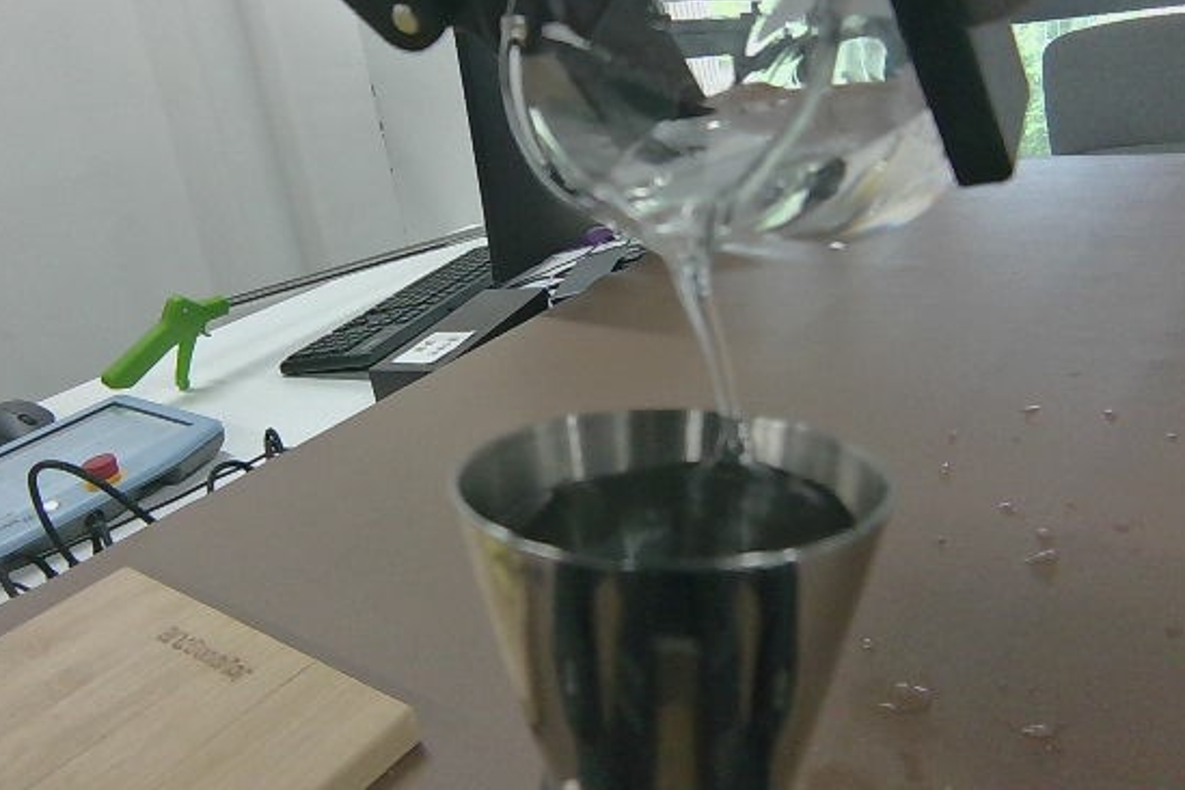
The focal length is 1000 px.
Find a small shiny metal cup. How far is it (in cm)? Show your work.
Pixel: (665, 676)
Opposite edges: (486, 600), (855, 600)
Size in pixels = 855 - 486 = 369 px
True size ≈ 5.7 cm
Depth = focal length * true size / size in pixels = 1000 * 5.7 / 369 = 15.4 cm
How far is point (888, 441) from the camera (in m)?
0.578
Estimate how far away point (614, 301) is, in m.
0.916
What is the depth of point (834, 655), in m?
0.165
